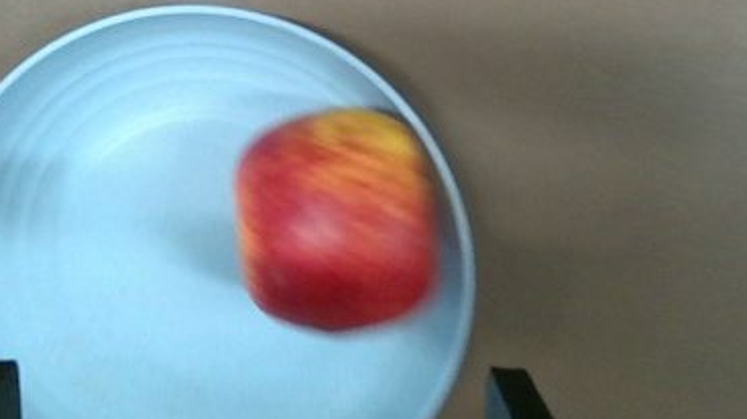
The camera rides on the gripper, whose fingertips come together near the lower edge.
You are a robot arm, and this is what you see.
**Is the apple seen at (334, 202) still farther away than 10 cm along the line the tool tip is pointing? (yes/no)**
No

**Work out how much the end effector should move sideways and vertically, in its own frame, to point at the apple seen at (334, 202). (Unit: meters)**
The alignment correction needed for the apple seen at (334, 202) in gripper coordinates is 0.020 m right and 0.027 m up.

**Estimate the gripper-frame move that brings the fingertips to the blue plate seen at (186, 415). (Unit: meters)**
In the gripper frame, the offset from the fingertips to the blue plate seen at (186, 415) is 0.036 m left, 0.069 m down and 0.139 m forward.

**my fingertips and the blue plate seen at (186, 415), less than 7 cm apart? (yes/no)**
No

